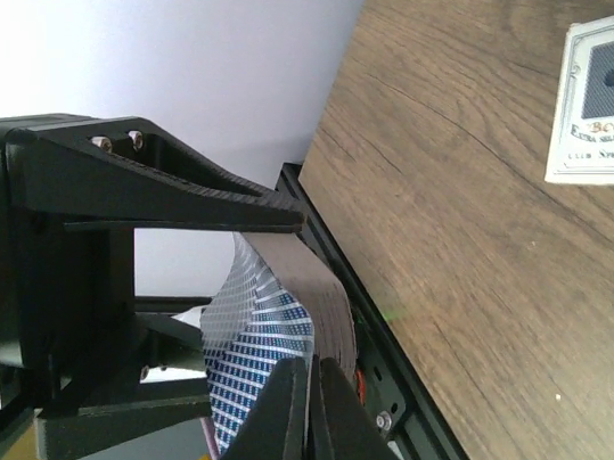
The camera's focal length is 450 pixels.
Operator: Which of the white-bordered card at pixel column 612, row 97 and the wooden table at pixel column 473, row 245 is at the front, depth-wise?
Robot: the white-bordered card
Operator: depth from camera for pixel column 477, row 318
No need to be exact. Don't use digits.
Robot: thirty-three centimetres
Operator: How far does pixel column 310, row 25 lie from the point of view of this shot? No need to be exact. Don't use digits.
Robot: fifty-five centimetres
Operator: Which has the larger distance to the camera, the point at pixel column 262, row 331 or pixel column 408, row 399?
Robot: pixel column 408, row 399
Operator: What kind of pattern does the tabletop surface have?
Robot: Brown wood grain
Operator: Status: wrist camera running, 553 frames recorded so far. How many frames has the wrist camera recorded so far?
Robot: 553 frames
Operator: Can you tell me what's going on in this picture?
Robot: A black gripper is holding a stack of cards beside a wooden surface, where another card lies near the right edge.
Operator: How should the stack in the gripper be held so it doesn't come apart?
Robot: Keep a gentle, even squeeze on it so the cards don't bend or slip out.
